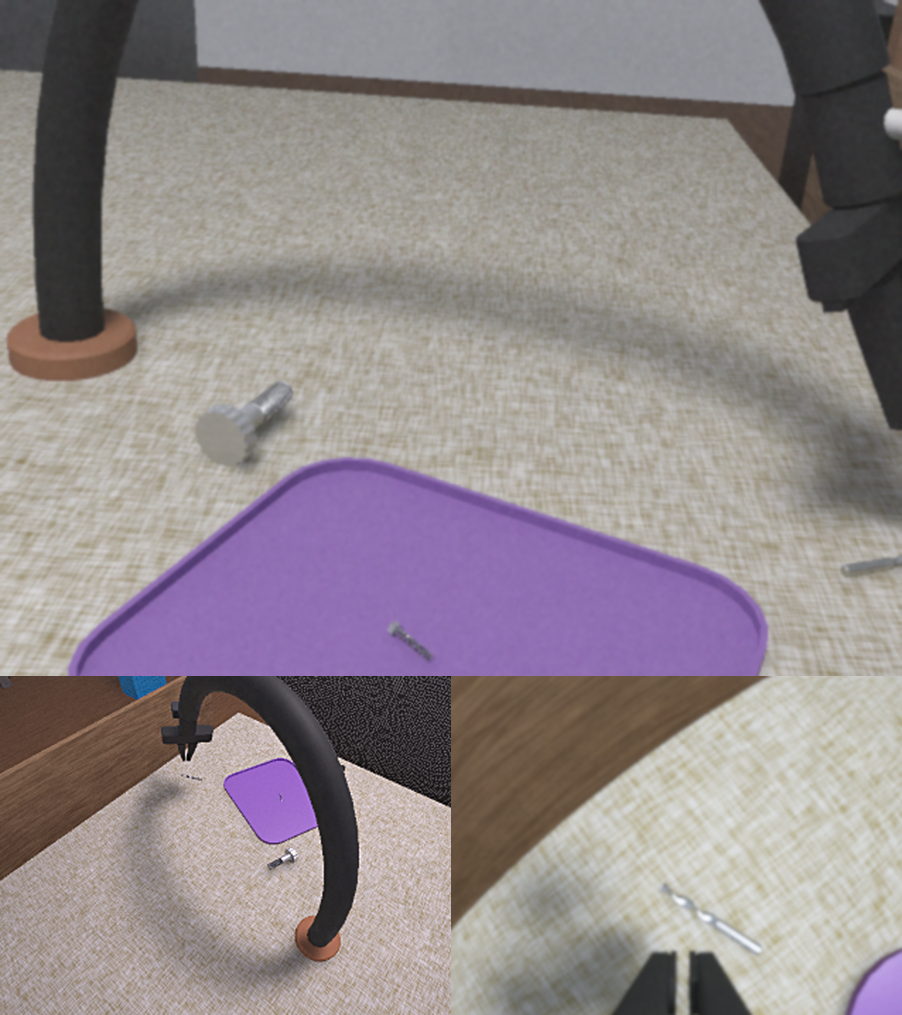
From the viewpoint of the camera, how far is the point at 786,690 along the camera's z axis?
21.5cm

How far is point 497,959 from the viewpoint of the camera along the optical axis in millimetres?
208

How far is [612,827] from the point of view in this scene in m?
0.21

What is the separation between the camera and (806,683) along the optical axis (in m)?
0.21

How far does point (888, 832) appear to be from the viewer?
18.8 cm

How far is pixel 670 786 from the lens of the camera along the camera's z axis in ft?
0.70

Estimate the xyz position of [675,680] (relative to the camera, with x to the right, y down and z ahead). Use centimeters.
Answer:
(-0.1, -21.4, 38.8)

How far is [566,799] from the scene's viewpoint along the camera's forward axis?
18.31 inches

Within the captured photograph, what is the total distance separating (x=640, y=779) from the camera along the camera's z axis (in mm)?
216

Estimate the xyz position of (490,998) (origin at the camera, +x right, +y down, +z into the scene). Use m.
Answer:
(-0.144, 0.113, 0.204)

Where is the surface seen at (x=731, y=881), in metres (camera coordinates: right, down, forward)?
(0.033, 0.022, 0.196)

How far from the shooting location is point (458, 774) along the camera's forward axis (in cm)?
28.1
